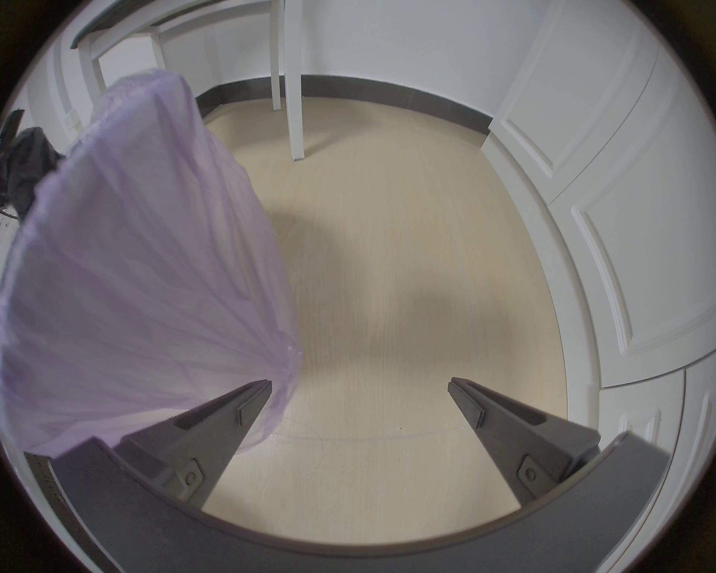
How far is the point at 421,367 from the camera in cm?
23.8

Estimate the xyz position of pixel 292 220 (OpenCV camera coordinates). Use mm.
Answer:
(-109, -111, 302)

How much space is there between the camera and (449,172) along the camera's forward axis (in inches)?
16.93

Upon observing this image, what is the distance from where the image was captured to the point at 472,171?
0.46 meters

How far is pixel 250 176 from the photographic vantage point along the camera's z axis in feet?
1.10

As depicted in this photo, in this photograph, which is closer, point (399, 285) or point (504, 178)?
point (399, 285)

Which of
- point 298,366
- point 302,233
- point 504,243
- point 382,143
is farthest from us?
point 382,143

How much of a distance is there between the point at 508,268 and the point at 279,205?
1.491 ft

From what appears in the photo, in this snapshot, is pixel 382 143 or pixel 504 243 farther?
pixel 382 143

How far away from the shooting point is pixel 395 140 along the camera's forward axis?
1.503 ft

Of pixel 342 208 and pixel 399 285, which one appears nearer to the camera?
pixel 399 285

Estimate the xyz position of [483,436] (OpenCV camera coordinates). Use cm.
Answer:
(5.5, 6.5, 6.2)

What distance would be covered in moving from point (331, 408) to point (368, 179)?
1.323 ft

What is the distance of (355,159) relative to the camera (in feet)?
1.29

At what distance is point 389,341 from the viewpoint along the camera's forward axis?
0.810 ft

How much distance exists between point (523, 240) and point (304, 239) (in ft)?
1.62

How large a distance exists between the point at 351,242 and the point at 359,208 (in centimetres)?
7.8

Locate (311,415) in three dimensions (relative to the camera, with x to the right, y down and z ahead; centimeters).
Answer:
(-5.4, 15.3, 19.9)

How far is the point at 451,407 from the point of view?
8.66 inches

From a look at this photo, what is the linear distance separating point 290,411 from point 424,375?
0.17m

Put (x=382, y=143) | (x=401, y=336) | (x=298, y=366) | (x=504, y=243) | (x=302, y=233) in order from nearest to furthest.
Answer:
(x=298, y=366) → (x=401, y=336) → (x=302, y=233) → (x=504, y=243) → (x=382, y=143)

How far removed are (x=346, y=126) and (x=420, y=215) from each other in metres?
0.38

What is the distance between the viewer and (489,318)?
0.918ft
